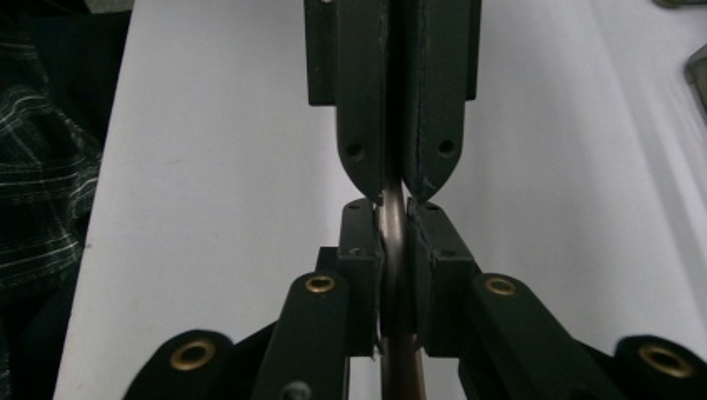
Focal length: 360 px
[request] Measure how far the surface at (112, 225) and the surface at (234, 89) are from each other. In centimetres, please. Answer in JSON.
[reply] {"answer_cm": 7.7}
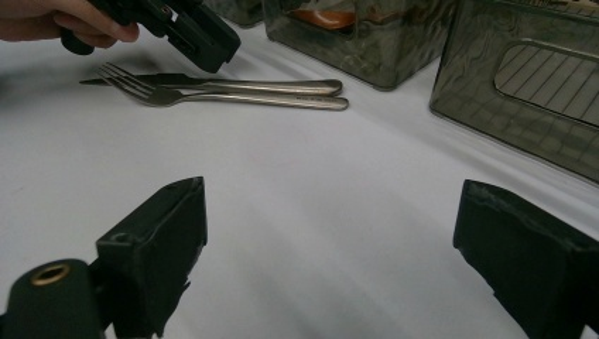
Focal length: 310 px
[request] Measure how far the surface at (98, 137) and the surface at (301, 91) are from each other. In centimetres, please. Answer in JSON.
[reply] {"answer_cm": 15.2}
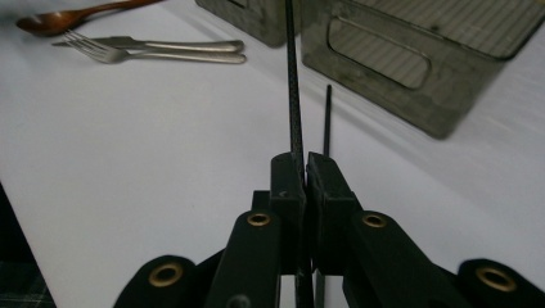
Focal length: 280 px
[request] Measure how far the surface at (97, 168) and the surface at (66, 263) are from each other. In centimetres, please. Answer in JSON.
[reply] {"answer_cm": 7.4}
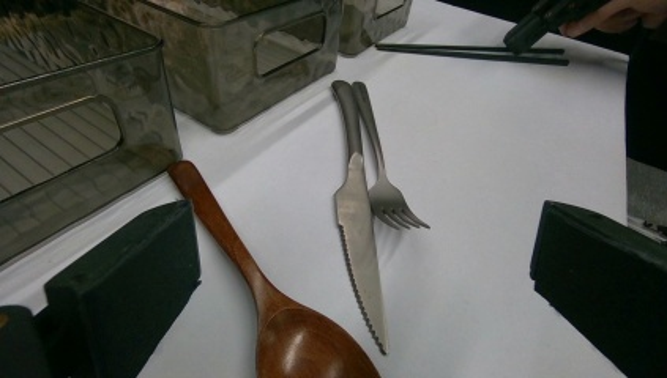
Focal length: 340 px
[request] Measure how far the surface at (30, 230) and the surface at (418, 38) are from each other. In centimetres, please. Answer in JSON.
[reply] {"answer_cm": 41.3}
